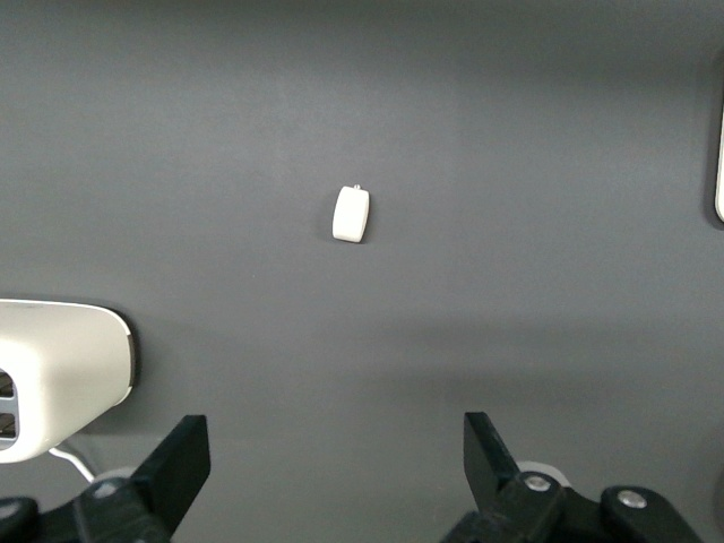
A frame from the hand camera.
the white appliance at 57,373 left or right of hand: left
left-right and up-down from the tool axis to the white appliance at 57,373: 29.5 cm left / 5.7 cm down
